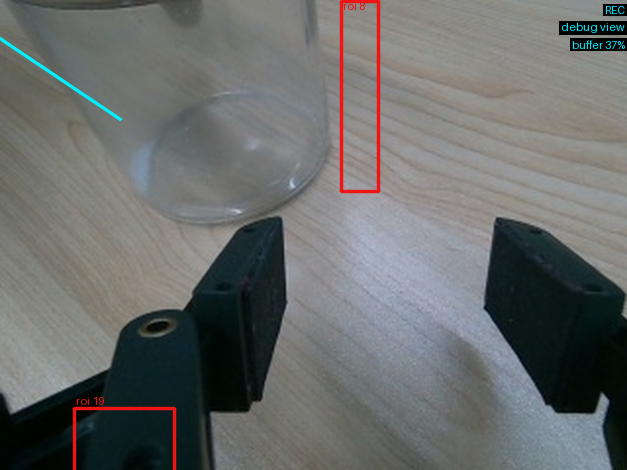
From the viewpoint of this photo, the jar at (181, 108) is 11cm away.
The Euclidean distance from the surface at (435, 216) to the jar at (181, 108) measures 8cm.
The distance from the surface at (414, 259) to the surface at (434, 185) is 3cm.
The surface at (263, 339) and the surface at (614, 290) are 6cm apart.
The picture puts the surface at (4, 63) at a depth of 24cm.
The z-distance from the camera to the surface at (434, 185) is 15cm.
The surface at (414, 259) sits 13cm from the camera.
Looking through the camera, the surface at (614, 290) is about 6cm away.
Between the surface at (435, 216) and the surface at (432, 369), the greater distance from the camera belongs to the surface at (435, 216).
